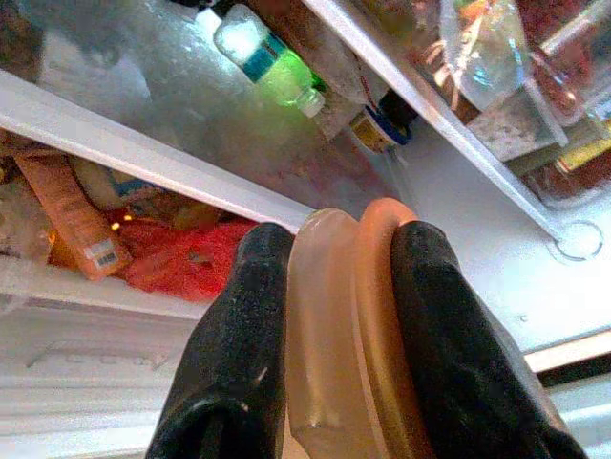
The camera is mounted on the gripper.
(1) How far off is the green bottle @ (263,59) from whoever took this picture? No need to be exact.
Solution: Approximately 43 cm.
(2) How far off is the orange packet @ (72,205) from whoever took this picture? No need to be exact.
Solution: Approximately 38 cm.
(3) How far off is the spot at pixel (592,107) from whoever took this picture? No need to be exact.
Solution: Approximately 32 cm.
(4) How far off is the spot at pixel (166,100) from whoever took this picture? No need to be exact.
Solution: Approximately 35 cm.
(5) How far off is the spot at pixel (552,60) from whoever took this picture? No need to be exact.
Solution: Approximately 26 cm.
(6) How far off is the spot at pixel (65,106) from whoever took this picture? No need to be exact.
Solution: Approximately 24 cm.
